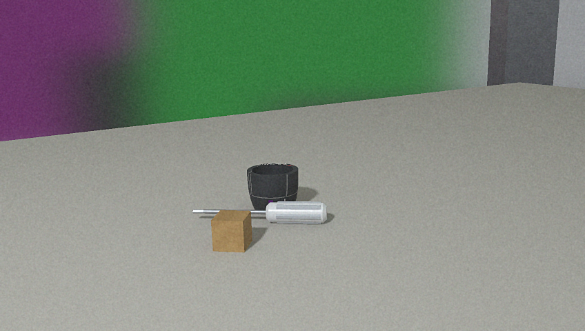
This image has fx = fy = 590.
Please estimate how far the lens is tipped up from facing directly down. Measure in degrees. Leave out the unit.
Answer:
76
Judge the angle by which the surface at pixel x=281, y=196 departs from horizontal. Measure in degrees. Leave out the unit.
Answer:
83
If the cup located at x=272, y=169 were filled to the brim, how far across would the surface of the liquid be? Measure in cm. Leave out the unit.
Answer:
4.1
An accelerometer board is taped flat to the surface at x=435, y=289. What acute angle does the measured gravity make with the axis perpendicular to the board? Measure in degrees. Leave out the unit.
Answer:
0
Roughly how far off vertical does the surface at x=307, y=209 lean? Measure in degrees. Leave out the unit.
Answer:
24
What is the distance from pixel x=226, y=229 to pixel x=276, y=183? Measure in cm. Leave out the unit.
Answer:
9.4
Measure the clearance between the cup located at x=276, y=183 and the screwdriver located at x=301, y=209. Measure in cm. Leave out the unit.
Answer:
0.8
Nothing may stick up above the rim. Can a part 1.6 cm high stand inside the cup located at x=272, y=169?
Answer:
yes
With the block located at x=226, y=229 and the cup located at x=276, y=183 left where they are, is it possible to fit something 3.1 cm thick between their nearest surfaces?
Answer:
yes
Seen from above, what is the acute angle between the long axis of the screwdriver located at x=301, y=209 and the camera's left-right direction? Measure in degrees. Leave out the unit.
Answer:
7
